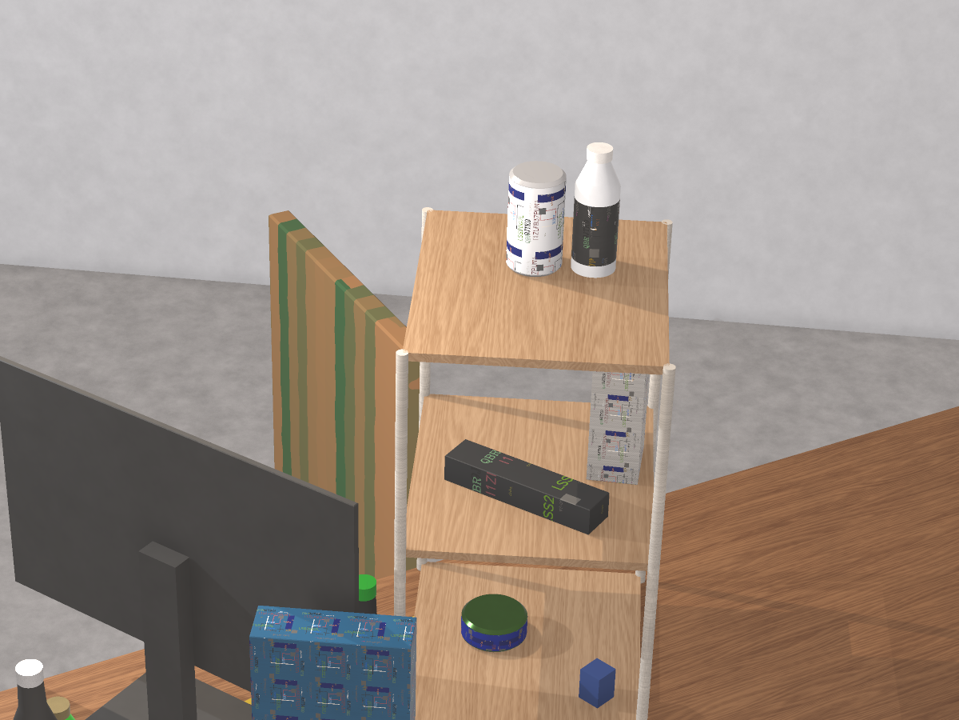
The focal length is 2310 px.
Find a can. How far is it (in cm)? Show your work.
Position in the image: (494, 622)
Edge pixels: (461, 622), (527, 622)
Size in the image = 527 − 461 = 66 px
Actual size ≈ 8.4 cm
Depth = focal length × actual size ÷ size in the image = 2310 × 8.4 ÷ 66 = 294.0 cm
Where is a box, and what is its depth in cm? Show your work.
Position in the image: (527, 486)
Edge pixels: (445, 456), (606, 516)
Size in the image = √((606 − 445)² + (516 − 456)²) = 172 px
Actual size ≈ 21.1 cm
Depth = focal length × actual size ÷ size in the image = 2310 × 21.1 ÷ 172 = 283.4 cm
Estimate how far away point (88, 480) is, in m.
2.70
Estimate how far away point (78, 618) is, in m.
4.52
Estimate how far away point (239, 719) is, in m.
2.82
